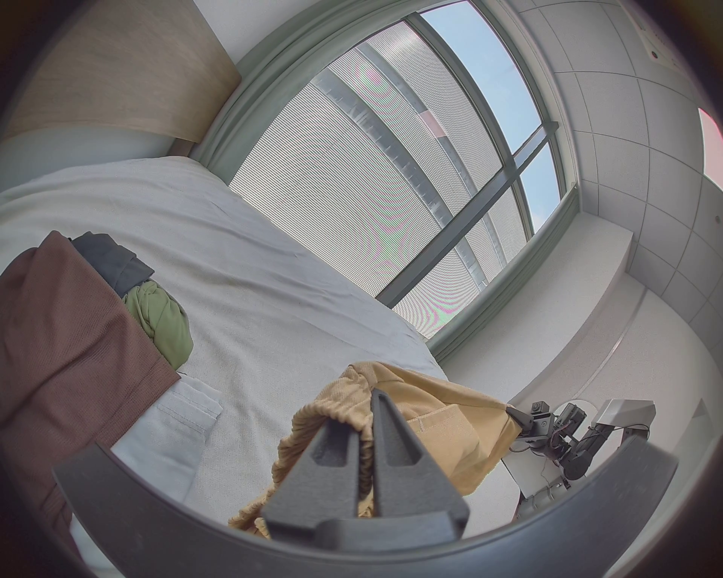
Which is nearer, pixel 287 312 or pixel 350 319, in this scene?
pixel 287 312

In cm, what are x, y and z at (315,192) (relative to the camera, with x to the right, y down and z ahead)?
(-27.1, -57.2, 106.4)

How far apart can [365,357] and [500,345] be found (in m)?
1.79

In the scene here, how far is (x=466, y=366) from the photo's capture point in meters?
1.81

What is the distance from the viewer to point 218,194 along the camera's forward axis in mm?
659

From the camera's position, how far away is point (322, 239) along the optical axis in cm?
122.7

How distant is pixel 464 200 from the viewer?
4.590 feet

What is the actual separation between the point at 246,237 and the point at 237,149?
565 mm

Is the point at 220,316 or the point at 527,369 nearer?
the point at 220,316

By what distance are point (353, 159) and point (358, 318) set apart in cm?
91.6

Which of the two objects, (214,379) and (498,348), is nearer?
(214,379)

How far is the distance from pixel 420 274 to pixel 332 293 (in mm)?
870

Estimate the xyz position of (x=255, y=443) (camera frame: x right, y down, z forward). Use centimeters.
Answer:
(-14.4, 21.0, 20.1)

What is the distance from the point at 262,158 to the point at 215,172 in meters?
0.26

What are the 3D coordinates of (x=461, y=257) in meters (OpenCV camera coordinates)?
(0.846, -0.272, 1.542)

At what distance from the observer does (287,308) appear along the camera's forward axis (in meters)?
0.50

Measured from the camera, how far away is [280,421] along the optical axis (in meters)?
0.26

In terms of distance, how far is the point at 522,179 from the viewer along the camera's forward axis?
1.32 m

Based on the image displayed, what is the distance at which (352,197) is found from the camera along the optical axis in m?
1.15

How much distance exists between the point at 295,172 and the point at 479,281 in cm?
181.8

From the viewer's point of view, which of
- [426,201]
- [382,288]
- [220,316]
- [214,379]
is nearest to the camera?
[214,379]

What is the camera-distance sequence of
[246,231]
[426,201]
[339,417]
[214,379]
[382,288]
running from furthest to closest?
[382,288]
[426,201]
[246,231]
[214,379]
[339,417]

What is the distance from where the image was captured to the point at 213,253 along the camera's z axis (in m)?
0.41
